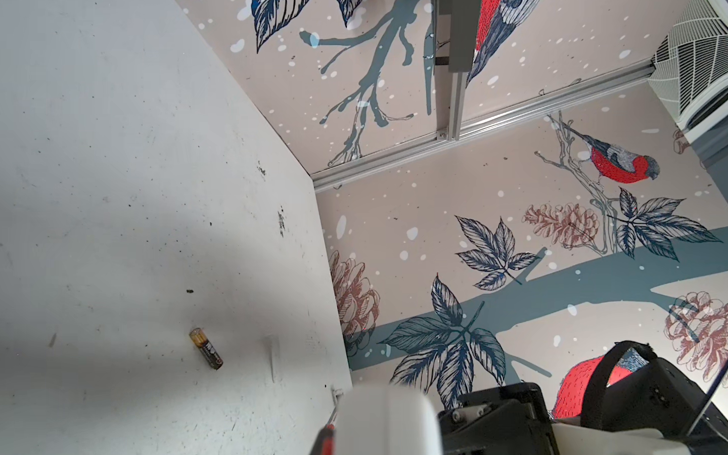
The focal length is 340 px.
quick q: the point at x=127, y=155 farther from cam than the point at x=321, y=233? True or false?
false
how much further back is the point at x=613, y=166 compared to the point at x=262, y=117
~170 millimeters
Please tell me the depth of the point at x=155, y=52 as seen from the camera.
~390 millimeters
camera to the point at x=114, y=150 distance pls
~287 millimeters
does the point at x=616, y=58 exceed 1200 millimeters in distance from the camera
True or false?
false
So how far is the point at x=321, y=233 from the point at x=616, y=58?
~854 millimeters
